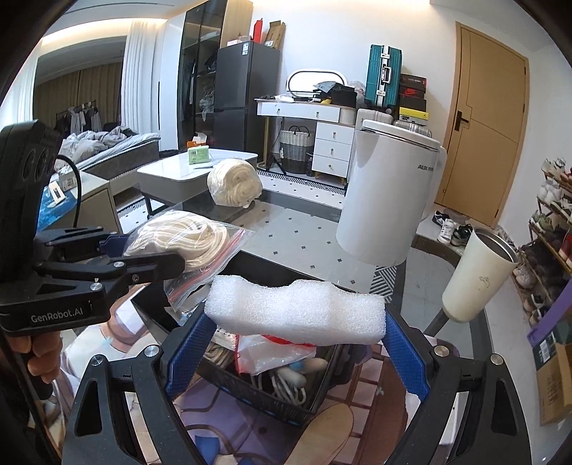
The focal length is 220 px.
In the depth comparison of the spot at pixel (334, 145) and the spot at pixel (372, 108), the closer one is the spot at pixel (372, 108).
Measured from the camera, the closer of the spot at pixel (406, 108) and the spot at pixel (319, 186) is the spot at pixel (406, 108).
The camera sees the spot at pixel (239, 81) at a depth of 1.71 meters.
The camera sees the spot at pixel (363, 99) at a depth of 1.55 meters.
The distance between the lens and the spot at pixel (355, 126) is 1.61 meters.
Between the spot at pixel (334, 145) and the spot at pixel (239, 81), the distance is 1.23 meters.
